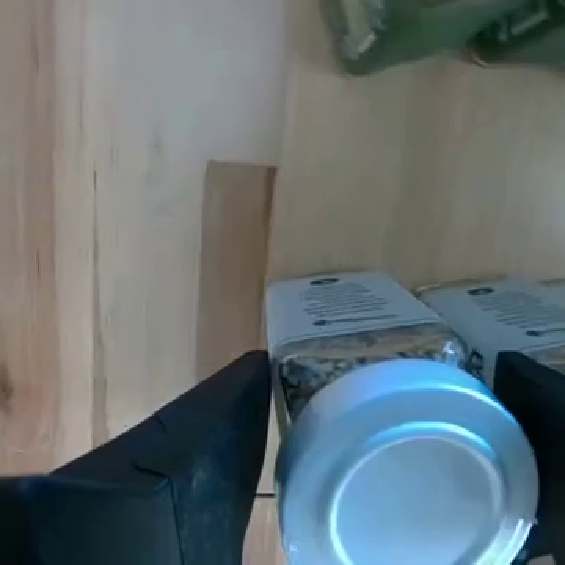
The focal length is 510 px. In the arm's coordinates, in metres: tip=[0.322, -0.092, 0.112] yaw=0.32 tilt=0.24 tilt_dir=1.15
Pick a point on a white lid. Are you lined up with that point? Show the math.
White lid: pixel (298, 448)
Spot straight below the gripper: (387, 369)
Offset right in the picture ≈ -0.022 m
Offset up in the picture ≈ -0.001 m
Picture right, in the arm's axes = (cos(yaw), sin(yaw)) = (cos(0.32), sin(0.32)) = (0.949, 0.315)
Picture up, in the arm's axes = (-sin(yaw), cos(yaw)) = (-0.315, 0.949)
Move = offset right × picture right + offset up × picture up = -0.022 × (0.949, 0.315) + (-0.001) × (-0.315, 0.949) = (-0.021, -0.008) m
New position = tip + move = (0.322, -0.092) + (-0.021, -0.008) = (0.301, -0.100) m
Distance to move = √((-0.021)² + (-0.008)²) = 0.022 m
Lined up (within 0.02 m)? 0.022 ≥ 0.02, so no
